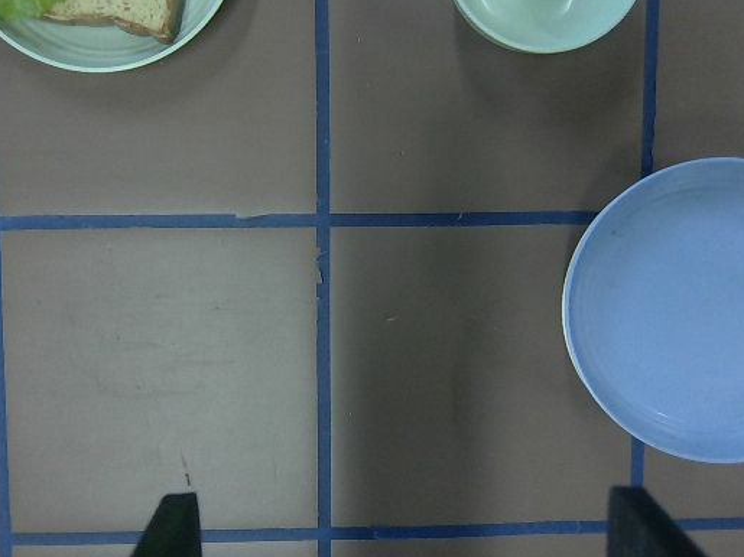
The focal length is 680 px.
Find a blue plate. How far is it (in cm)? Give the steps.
Location: (685, 290)
Opposite edges: (684, 163), (684, 456)
Size in pixels = 456 - 163 = 293 px
True size ~ 21.0 cm
Depth = focal length * true size / size in pixels = 680 * 21.0 / 293 = 48.7 cm
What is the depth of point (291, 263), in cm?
50.3
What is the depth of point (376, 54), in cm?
48.8
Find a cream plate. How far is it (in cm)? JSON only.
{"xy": [72, 46], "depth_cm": 47.7}
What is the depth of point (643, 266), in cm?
49.7
